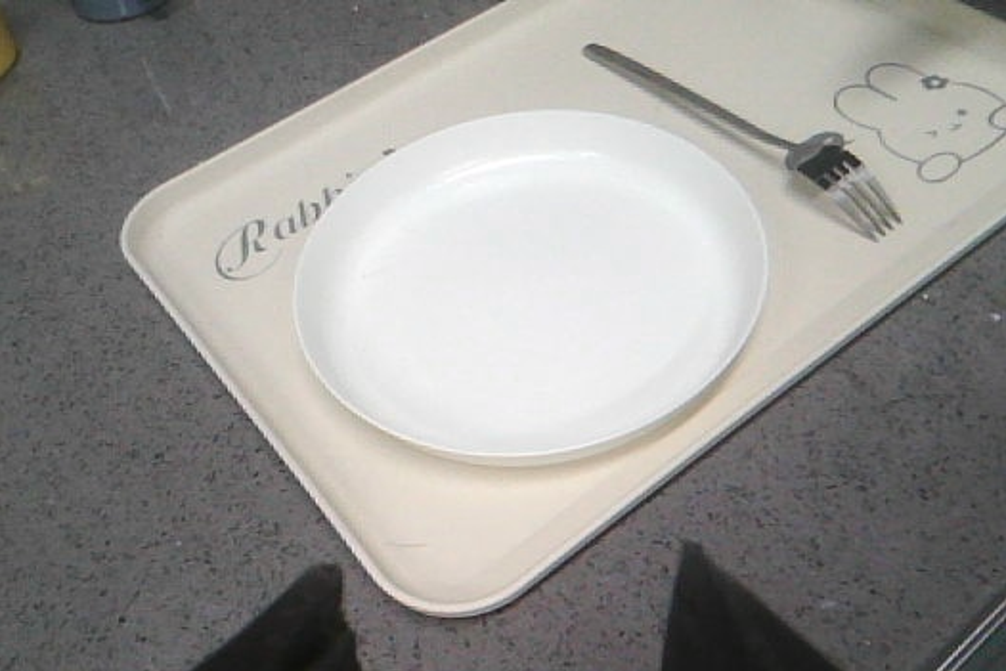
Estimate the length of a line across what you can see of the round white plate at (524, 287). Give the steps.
True size: about 18.0 cm
Opposite edges: (295, 287), (764, 287)
Apparent size = 764 - 295 = 469 px
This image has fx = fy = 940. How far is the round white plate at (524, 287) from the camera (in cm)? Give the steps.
Distance from the camera = focal length * true size / apparent size = 940 * 18.0 / 469 = 36.1 cm
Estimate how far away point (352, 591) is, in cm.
31.1
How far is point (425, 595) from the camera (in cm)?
30.3
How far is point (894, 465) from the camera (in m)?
0.313
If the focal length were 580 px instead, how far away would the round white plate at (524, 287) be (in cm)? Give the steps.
Distance from the camera = focal length * true size / apparent size = 580 * 18.0 / 469 = 22.3 cm
